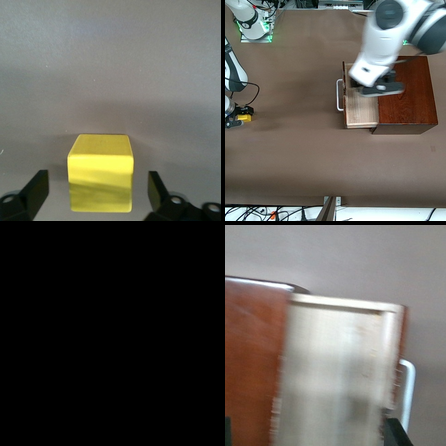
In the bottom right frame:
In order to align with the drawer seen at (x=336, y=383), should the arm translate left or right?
Right for the drawer seen at (x=336, y=383).

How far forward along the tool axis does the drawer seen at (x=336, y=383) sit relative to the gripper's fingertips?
Around 247 mm forward.

